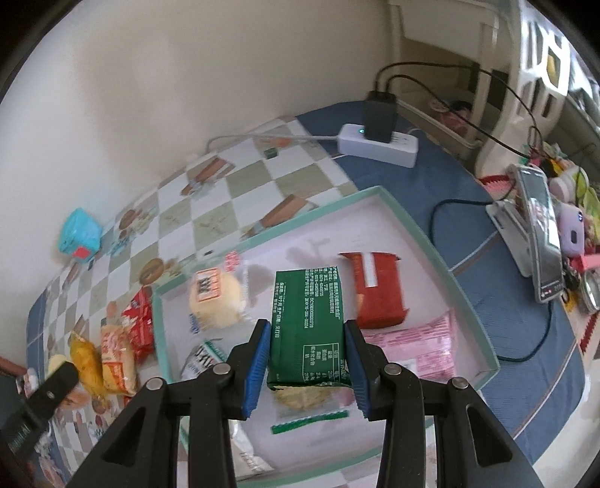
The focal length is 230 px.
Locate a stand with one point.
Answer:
(513,243)

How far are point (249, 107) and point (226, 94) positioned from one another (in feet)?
0.172

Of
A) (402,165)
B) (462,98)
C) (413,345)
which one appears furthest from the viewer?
(462,98)

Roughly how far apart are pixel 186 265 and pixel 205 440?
26.1cm

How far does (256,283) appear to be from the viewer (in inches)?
9.41

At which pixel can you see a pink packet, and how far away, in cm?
(416,345), 15.3 cm

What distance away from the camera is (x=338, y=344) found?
0.355 ft

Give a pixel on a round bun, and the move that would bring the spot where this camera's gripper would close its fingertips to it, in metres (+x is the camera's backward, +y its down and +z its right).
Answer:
(217,300), offset (-0.056, -0.006, -0.074)

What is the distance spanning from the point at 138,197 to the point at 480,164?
0.604 metres

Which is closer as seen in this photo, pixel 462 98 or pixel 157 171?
pixel 157 171

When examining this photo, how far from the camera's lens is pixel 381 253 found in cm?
20.3

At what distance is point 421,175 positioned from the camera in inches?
10.76

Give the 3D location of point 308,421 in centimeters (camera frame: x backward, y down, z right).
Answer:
(-16.2, 13.2, 0.4)

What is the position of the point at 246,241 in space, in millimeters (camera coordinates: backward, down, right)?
(-232, -24, -59)

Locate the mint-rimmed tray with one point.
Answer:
(412,234)

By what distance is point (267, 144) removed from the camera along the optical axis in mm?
348

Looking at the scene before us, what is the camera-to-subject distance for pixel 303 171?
1.000ft

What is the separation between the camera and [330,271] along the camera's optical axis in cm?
13.9

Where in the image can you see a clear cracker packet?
[300, 402]

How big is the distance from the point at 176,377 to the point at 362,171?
1.114 ft

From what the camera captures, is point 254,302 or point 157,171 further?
point 157,171

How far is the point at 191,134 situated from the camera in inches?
13.16

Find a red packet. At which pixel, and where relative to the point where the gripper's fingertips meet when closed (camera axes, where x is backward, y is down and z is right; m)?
(379,289), offset (-0.060, -0.016, 0.063)
